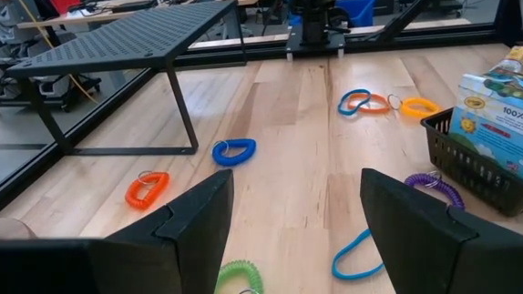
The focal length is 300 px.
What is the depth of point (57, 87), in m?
2.463
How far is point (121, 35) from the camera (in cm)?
43.6
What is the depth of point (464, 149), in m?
0.263
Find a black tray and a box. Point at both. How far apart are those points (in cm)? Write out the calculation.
Black tray: pixel (513, 195), depth ≈ 23.6 cm
Box: pixel (505, 124), depth ≈ 22.7 cm
Gap across the image ≈ 5.9 cm
Depth gap = 23.6 − 22.7 = 0.9 cm
Straight-line distance = √(gap across the image² + depth gap²) = √(5.9² + 0.9²) = 6.0 cm
